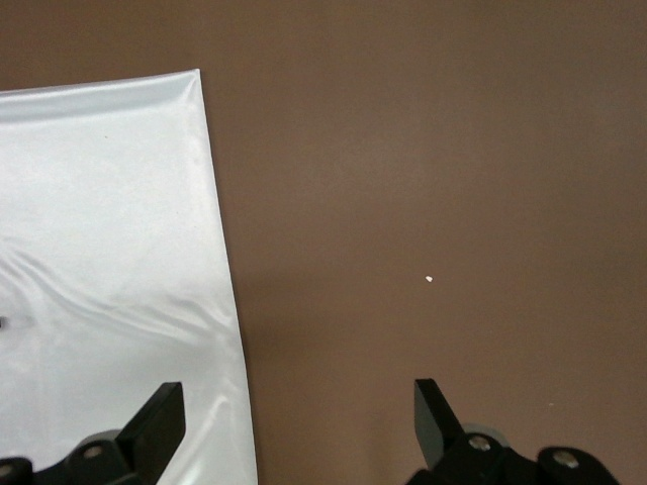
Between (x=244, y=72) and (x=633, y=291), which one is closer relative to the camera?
(x=244, y=72)

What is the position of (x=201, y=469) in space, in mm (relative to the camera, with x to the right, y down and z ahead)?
(-197, 357, 614)

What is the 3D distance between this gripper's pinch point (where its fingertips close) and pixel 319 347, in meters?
0.459

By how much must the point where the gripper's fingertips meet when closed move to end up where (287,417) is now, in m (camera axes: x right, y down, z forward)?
(-0.050, 0.216, 0.454)

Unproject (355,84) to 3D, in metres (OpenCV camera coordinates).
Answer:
(0.044, -0.239, 0.584)

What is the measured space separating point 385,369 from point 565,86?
52.2cm

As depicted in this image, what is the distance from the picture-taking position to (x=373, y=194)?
598 mm

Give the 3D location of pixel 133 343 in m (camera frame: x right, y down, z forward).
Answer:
(-0.293, 0.151, 0.594)

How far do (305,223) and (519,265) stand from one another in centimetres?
34.4

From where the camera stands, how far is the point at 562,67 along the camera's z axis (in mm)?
596

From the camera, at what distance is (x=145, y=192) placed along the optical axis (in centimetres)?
57.8

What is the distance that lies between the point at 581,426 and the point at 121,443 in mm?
761

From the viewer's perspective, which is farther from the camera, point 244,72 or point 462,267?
point 462,267

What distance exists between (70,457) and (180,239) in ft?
1.678

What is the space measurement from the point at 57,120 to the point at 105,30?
14.8 centimetres

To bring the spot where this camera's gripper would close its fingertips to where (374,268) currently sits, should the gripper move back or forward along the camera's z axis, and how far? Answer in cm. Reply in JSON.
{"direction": "forward", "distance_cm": 44.3}

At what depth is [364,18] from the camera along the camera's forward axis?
22.71 inches

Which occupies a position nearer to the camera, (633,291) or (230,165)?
(230,165)

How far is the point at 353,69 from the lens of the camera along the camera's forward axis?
58.2cm

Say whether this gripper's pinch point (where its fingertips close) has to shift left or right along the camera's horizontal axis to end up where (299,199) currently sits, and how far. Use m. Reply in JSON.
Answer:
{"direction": "left", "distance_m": 0.029}

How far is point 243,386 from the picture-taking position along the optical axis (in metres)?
0.606

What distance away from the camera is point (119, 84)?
1.847 ft

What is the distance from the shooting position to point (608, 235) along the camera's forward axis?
622mm

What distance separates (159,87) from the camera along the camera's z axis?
566 millimetres

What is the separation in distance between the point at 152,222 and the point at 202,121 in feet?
0.551
